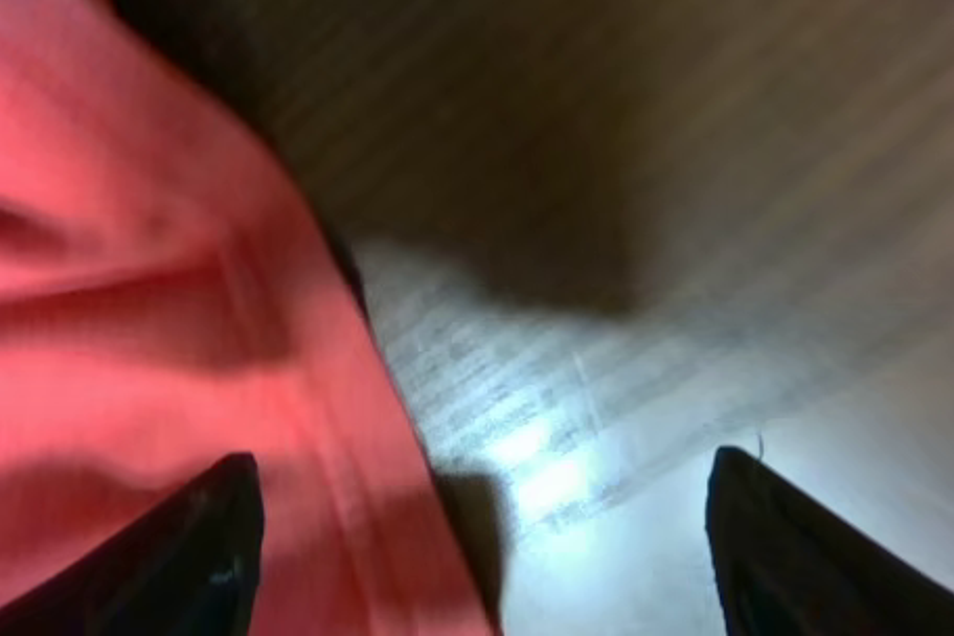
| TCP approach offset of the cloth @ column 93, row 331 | 2.7 cm |
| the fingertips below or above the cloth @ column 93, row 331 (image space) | Below |
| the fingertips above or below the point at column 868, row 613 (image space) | Above |
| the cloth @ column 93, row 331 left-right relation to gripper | Left |
